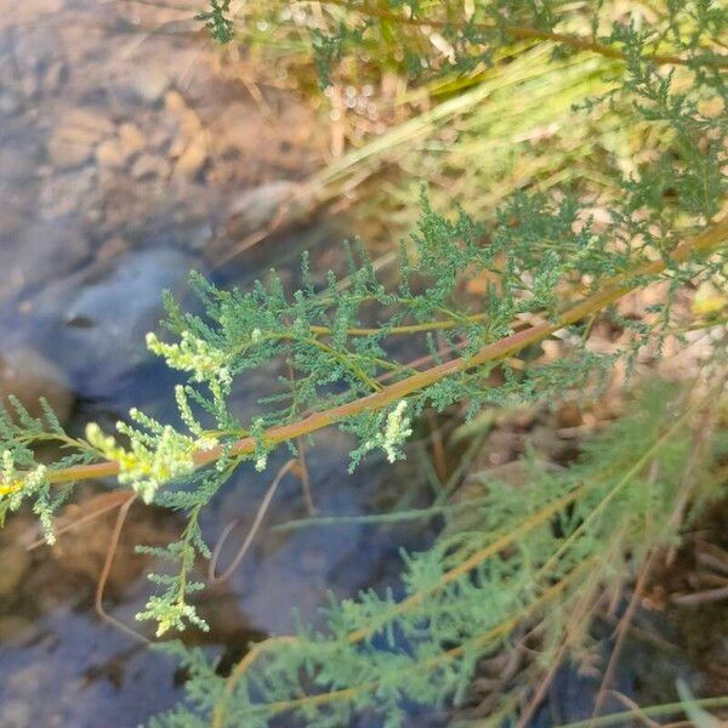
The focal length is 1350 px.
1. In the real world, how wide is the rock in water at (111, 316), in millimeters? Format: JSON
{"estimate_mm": 90}
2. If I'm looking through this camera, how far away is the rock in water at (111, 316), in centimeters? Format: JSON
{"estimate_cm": 75.5}
